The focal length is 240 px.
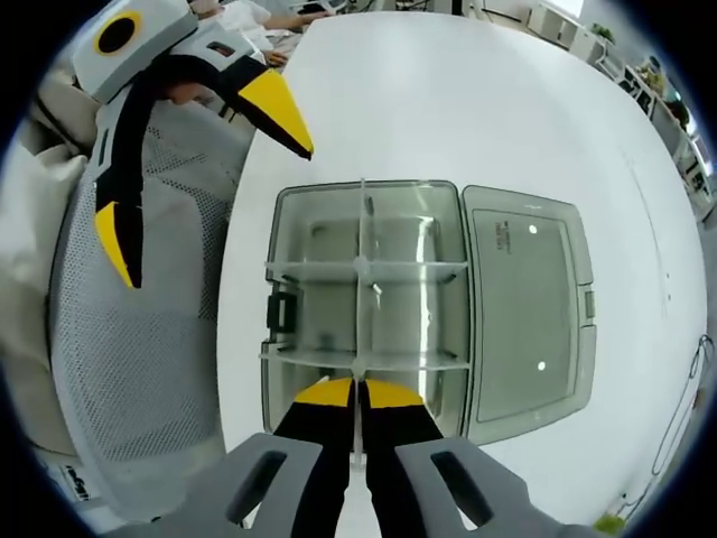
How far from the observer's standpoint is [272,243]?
0.455 ft

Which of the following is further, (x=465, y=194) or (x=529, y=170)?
(x=529, y=170)

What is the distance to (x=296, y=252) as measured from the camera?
0.563 feet

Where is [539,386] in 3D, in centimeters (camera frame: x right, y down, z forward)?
(12.3, 7.7, 11.3)

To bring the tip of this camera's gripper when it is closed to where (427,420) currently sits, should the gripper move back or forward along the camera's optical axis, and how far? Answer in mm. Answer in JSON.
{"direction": "back", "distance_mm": 58}

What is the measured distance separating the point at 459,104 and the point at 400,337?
25.4cm

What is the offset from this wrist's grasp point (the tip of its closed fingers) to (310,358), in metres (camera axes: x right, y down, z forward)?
(-0.034, -0.010, 0.012)

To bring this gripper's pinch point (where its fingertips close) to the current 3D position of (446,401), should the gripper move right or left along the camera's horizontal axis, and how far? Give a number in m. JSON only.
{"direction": "right", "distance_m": 0.054}

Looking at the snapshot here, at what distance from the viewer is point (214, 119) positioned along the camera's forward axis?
187mm

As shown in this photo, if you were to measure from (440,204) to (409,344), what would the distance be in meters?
0.098

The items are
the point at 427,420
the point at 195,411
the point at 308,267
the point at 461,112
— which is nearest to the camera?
the point at 427,420

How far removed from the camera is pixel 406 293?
0.541ft

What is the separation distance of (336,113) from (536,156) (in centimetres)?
22.1

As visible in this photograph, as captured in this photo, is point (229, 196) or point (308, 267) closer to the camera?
point (308, 267)

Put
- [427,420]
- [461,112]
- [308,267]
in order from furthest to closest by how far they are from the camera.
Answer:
[461,112], [308,267], [427,420]

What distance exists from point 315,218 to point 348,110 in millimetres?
143

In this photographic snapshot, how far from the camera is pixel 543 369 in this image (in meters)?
0.116

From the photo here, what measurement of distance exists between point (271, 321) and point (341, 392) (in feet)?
0.216

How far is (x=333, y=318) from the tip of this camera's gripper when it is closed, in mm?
57

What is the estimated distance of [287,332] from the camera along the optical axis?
0.149m

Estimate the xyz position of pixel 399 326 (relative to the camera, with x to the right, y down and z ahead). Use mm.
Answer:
(28, 37, 161)

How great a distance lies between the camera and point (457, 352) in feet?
0.427

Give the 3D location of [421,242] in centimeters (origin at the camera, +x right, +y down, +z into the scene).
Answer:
(4.6, -2.3, 17.1)

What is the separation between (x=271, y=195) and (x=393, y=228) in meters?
0.119

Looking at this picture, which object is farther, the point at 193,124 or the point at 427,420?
the point at 193,124

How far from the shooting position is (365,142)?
0.201 metres

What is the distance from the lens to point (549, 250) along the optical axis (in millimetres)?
132
